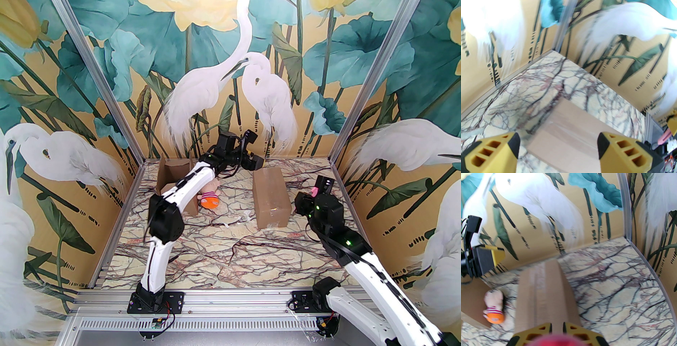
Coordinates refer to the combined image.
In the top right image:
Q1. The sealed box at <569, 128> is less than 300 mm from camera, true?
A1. yes

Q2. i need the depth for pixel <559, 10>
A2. 44.9 cm

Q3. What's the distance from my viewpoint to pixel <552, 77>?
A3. 49.6 cm

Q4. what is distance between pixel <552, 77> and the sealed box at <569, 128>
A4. 32.4 cm

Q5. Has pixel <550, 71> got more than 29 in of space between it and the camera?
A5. no

